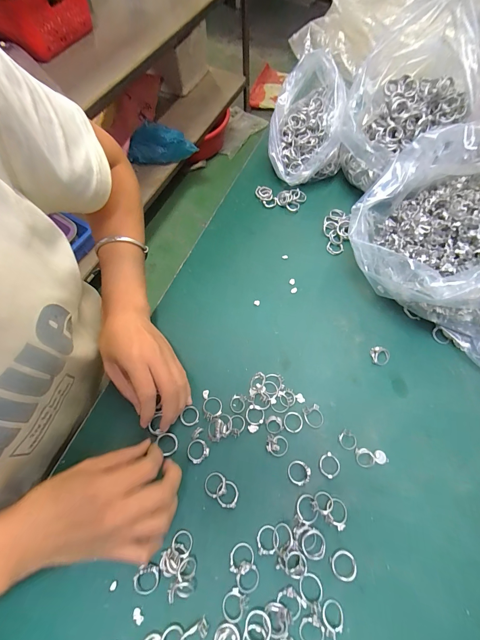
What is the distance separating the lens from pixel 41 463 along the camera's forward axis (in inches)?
10.55

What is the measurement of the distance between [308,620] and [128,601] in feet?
0.514

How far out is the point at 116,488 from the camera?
0.725 feet

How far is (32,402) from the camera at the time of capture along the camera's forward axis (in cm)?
21.4

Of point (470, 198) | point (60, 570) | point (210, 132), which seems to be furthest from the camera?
point (210, 132)

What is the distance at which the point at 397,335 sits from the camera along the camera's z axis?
1.138 ft

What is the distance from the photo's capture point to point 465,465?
29.2cm

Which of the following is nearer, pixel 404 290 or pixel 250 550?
pixel 250 550

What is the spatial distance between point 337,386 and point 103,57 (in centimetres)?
124.7

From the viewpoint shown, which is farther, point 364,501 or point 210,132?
point 210,132

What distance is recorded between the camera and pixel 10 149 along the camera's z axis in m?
0.193

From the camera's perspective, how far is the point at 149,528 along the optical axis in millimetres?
223

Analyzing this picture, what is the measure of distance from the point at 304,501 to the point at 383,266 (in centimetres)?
26.8

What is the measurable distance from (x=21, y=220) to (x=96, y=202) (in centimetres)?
9.8

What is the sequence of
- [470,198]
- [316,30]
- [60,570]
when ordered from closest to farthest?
[60,570], [470,198], [316,30]

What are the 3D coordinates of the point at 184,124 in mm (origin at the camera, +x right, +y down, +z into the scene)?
(-268, -960, 1310)

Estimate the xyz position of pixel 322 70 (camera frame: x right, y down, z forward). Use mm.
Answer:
(117, -354, 373)

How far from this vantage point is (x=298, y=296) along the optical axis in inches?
14.46

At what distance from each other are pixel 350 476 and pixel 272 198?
379mm

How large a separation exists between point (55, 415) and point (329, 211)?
42.5 centimetres

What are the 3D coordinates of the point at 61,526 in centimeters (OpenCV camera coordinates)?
(-13.1, 15.1, 21.1)

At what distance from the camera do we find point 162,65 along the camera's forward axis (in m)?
1.234

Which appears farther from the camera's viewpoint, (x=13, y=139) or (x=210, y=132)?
(x=210, y=132)
